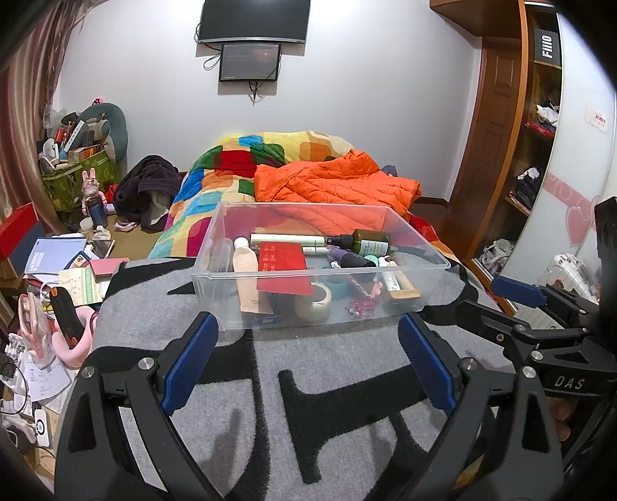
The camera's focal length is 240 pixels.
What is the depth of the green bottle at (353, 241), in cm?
35.2
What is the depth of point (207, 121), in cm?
140.3
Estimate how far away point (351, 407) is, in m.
0.158
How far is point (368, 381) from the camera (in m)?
0.180
